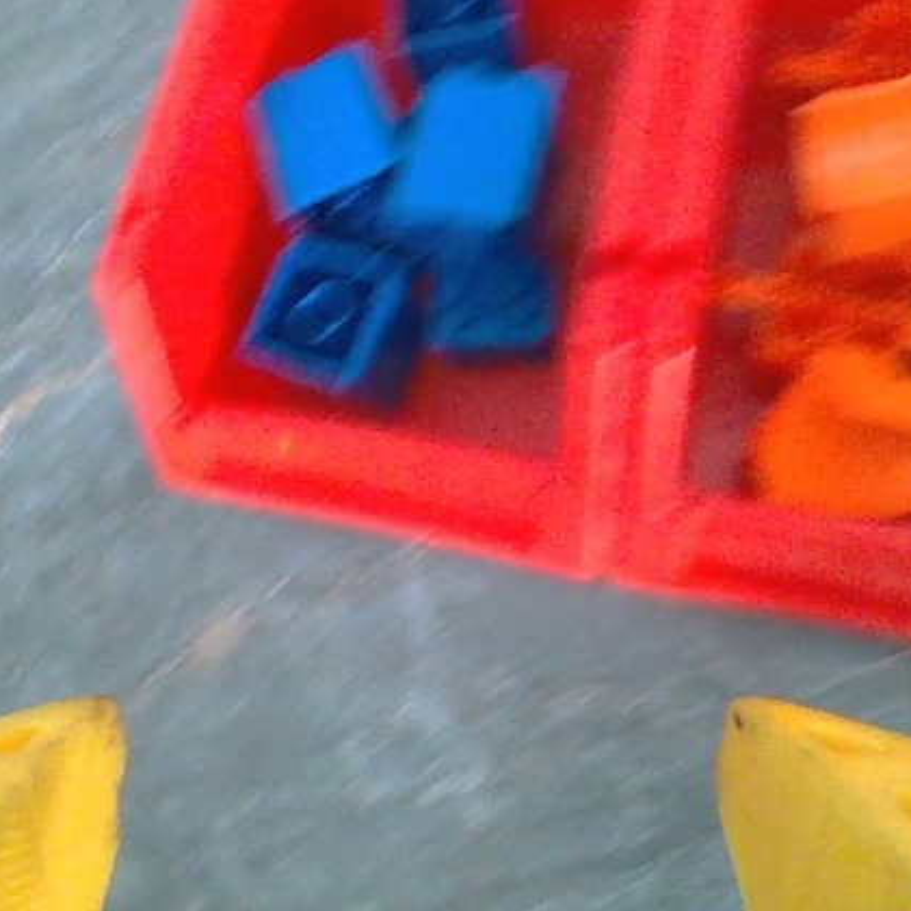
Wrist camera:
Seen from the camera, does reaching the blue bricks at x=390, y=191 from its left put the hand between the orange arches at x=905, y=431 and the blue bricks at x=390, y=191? no
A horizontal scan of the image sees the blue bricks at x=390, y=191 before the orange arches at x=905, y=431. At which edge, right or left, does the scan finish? right
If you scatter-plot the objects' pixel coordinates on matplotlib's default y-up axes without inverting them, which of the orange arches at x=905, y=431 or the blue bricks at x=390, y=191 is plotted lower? the blue bricks
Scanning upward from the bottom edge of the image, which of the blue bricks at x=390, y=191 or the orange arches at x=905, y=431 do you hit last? the blue bricks
